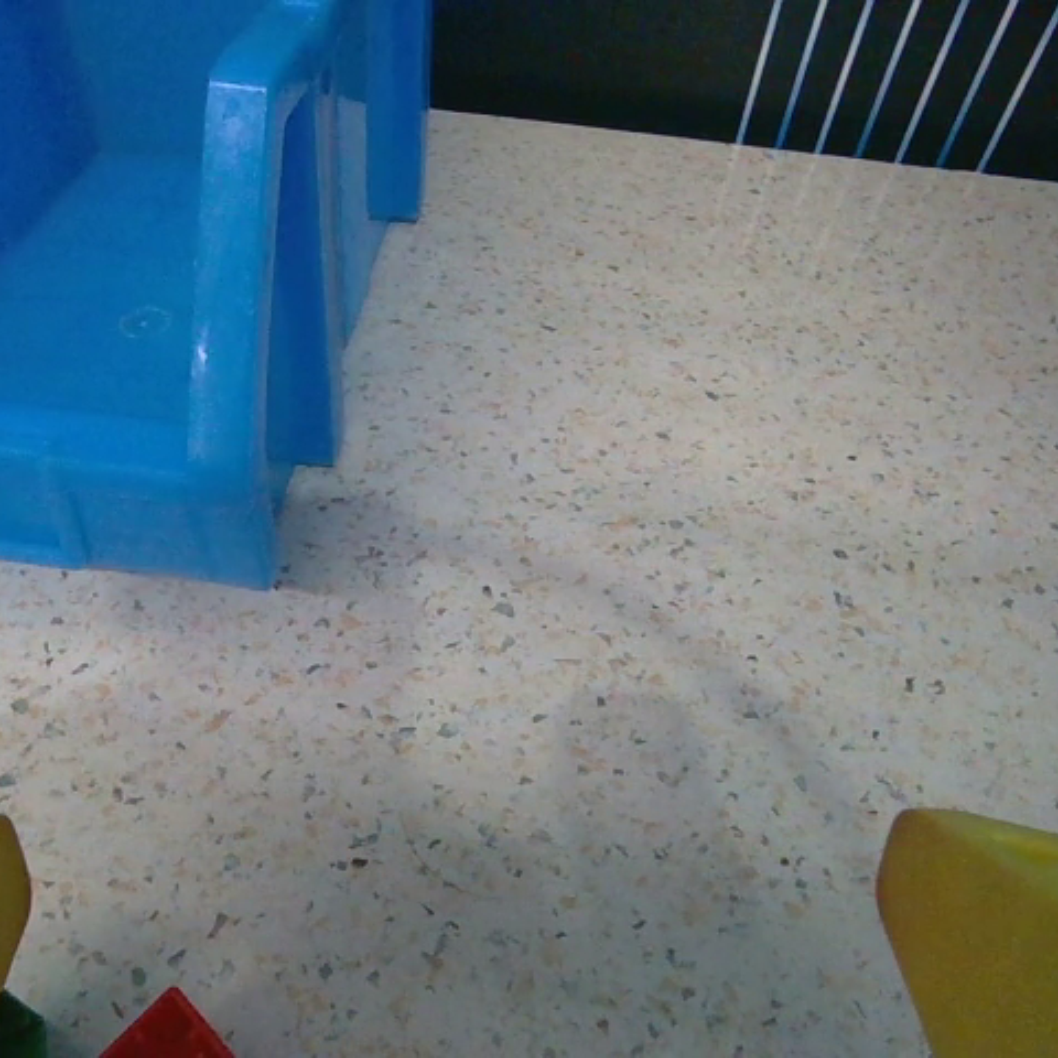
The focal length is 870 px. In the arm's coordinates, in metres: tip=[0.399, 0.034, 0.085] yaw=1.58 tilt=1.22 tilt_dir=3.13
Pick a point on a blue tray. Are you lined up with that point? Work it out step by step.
Blue tray: pixel (54, 243)
Where the gripper would land if it went straight down: (428, 1038)
Offset right in the picture ≈ -0.135 m
Offset up in the picture ≈ 0.245 m
Picture right, in the arm's axes = (cos(yaw), sin(yaw)) = (cos(1.58), sin(1.58)) = (-0.009, 1.000)
Picture up, in the arm's axes = (-sin(yaw), cos(yaw)) = (-1.000, -0.009)
Move = offset right × picture right + offset up × picture up = -0.135 × (-0.009, 1.000) + 0.245 × (-1.000, -0.009) = (-0.244, -0.137) m
New position = tip + move = (0.399, 0.034) + (-0.244, -0.137) = (0.155, -0.103) m
Length of the move = √((-0.244)² + (-0.137)²) = 0.280 m
Lined up (within 0.02 m)? 0.280 ≥ 0.02, so no
